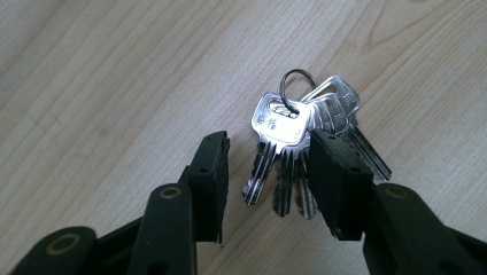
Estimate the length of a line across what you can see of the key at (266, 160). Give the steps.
True span ≈ 4.3 cm
Endpoints: (252, 204), (282, 115)
Span in pixels = √((282 - 252)² + (204 - 115)²) = 94 px
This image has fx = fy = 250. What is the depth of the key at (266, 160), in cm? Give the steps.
Depth = focal length · true span / span in pixels = 250 · 4.3 / 94 = 11.4 cm
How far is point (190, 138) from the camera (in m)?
0.12
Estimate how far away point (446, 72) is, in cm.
11.1
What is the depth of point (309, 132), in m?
0.10
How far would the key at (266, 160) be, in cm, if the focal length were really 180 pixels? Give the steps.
Depth = focal length · true span / span in pixels = 180 · 4.3 / 94 = 8.2 cm
